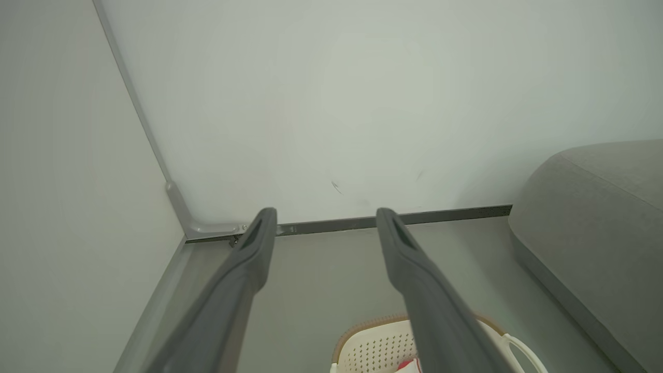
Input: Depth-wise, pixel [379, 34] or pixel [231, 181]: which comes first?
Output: pixel [379, 34]
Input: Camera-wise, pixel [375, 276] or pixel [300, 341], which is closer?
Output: pixel [300, 341]
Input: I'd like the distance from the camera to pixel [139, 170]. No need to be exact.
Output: approx. 651 mm
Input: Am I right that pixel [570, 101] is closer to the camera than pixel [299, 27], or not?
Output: no
